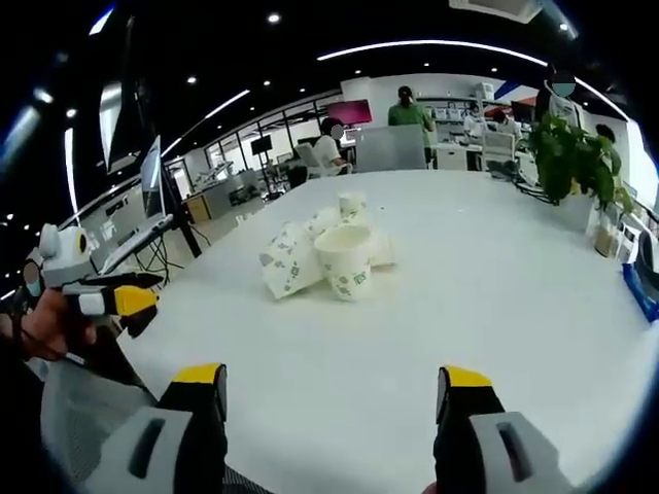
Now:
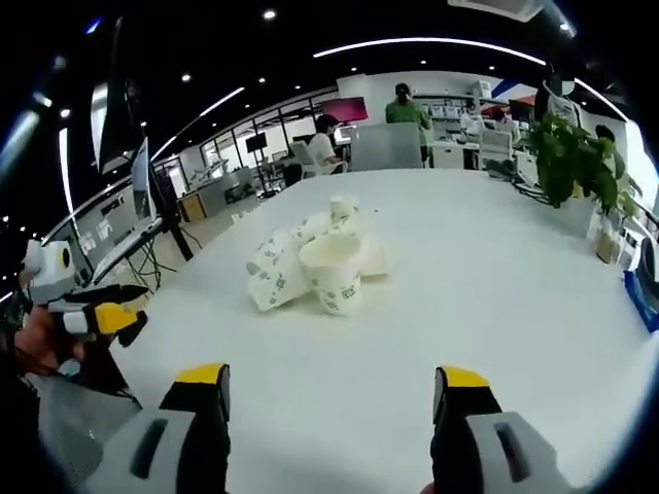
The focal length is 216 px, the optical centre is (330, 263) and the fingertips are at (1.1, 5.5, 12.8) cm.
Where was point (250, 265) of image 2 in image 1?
[264, 256]
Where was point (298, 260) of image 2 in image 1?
[312, 249]
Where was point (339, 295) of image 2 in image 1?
[351, 281]
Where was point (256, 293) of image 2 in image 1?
[272, 281]
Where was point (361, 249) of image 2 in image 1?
[371, 239]
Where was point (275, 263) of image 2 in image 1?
[290, 253]
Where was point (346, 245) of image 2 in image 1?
[358, 233]
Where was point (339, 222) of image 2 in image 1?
[348, 217]
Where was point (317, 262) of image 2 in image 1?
[331, 249]
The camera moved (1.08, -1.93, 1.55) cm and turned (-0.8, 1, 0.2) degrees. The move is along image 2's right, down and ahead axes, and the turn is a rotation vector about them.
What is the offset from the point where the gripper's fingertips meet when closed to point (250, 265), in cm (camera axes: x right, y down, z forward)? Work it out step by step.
In image 1: (264, 256)
Lens distortion: small
With the camera's turn undone = (264, 256) rotated by (0.8, -1, -0.2) degrees = (260, 253)
Parallax in y = 253 - 265 = -12 px
Pixels from centre = 253 - 263 = -10 px
Depth = (focal length · move down - pixels from centre · move ahead) / parallax = (216 · (-1.93) - (-10) · 1.55) / (-12) = (-416.88 - (-15.5)) / (-12) = -401.38 / (-12) = 33.4 cm
Right of the camera ≈ -13.1 cm
Down from the camera ≈ 0.3 cm
From the fingertips = (right, down, depth) - fingertips = (-13.1, 0.3, 33.4) - (1.1, 5.5, 12.8) = (-14.2, -5.2, 20.6) cm
Between the fingers? no
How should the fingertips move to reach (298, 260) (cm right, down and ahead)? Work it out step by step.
In image 1: (312, 249)
Lens distortion: small
With the camera's turn undone = (312, 249) rotated by (0.8, -1, -0.2) degrees = (308, 246)
Parallax in y = 246 - 260 = -14 px
Pixels from centre = 246 - 263 = -17 px
Depth = (focal length · move down - pixels from centre · move ahead) / parallax = (216 · (-1.93) - (-17) · 1.55) / (-14) = (-416.88 - (-26.35)) / (-14) = -390.53 / (-14) = 27.9 cm
Right of the camera ≈ -4.3 cm
Down from the camera ≈ -0.3 cm
From the fingertips = (right, down, depth) - fingertips = (-4.3, -0.3, 27.9) - (1.1, 5.5, 12.8) = (-5.4, -5.8, 15.1) cm
Between the fingers? no
